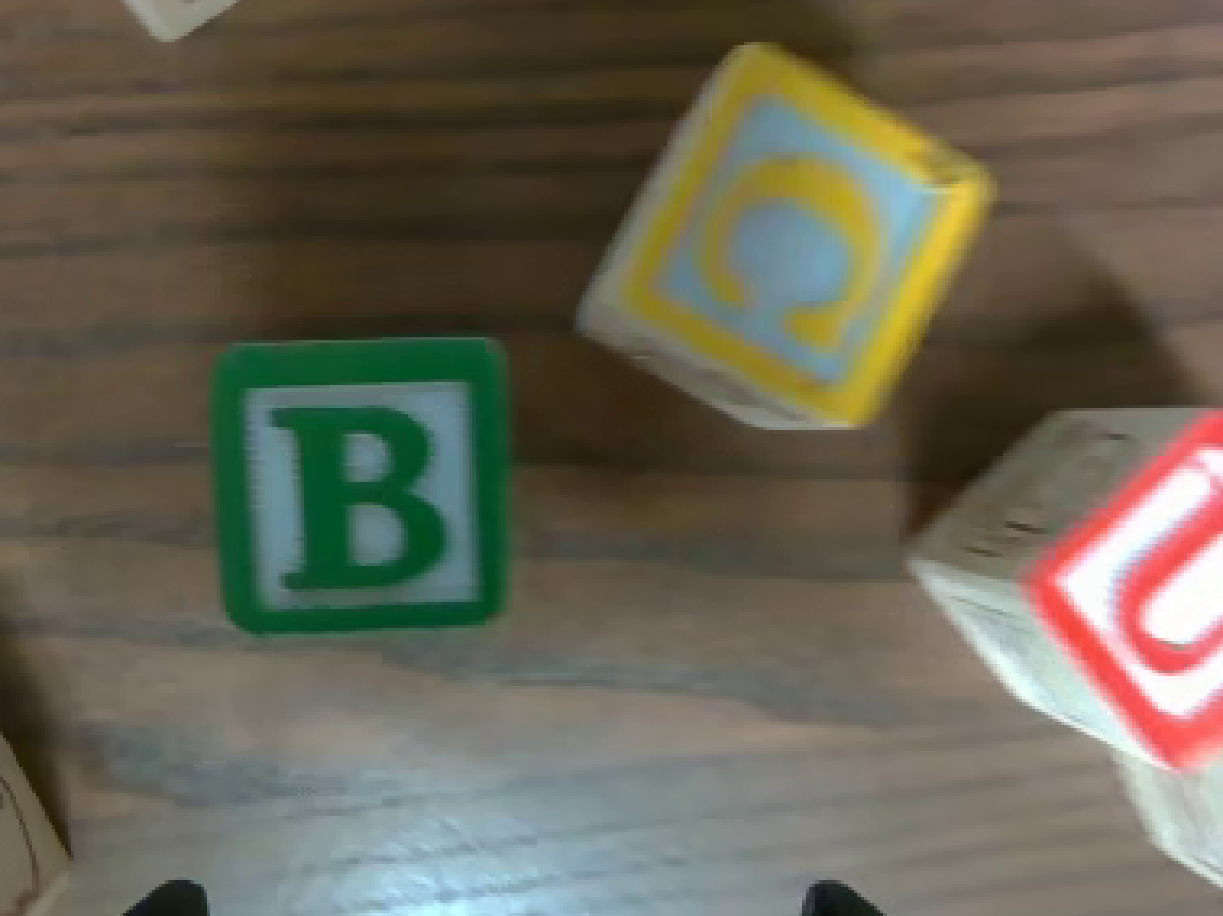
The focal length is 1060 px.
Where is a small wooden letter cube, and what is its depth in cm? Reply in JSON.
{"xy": [797, 231], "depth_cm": 10.6}
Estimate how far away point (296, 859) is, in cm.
14.5
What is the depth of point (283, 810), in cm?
14.4
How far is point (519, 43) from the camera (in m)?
0.13
